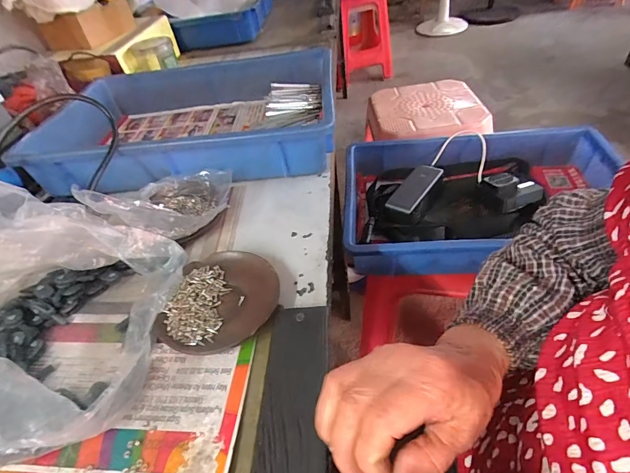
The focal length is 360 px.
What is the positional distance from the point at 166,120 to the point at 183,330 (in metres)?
0.50

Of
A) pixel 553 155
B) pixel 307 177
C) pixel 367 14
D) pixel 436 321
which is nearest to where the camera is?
pixel 307 177

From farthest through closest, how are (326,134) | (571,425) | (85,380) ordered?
1. (326,134)
2. (85,380)
3. (571,425)

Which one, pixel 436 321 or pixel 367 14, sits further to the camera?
pixel 367 14

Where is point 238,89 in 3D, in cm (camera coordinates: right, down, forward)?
(-14.0, -27.0, 65.4)

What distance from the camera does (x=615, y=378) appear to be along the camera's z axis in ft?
0.66

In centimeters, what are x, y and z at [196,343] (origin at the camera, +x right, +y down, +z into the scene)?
(-10.1, 9.1, 30.3)

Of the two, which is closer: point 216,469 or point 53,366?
point 216,469

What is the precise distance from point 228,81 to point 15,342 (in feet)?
1.66

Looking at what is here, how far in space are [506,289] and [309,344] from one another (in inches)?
6.55

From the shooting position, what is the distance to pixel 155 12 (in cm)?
95.9

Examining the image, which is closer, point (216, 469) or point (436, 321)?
point (216, 469)

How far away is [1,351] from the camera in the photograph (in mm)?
316

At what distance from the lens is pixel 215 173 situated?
457mm

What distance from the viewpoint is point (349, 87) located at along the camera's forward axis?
2.34 meters

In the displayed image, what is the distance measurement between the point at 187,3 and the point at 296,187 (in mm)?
765

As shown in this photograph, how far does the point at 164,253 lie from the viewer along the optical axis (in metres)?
0.38

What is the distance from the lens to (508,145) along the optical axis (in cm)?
65.2

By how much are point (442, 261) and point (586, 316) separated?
0.27m

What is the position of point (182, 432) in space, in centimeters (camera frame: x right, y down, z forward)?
(-9.9, 14.6, 26.5)

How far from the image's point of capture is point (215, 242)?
41.8cm

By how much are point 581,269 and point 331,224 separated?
0.24 metres

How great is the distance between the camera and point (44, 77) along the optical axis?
59.3cm
